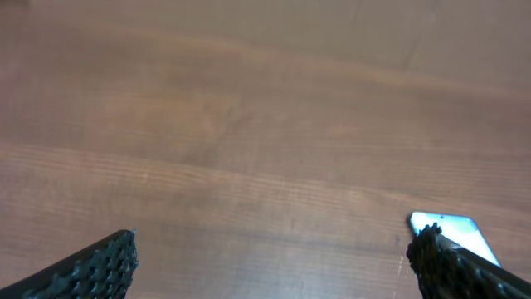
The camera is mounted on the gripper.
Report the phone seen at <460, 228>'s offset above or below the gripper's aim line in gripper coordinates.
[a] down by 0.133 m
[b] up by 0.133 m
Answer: [a]
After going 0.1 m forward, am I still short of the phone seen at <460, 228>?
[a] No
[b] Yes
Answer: [b]
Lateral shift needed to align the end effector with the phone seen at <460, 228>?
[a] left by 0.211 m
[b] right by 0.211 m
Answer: [b]
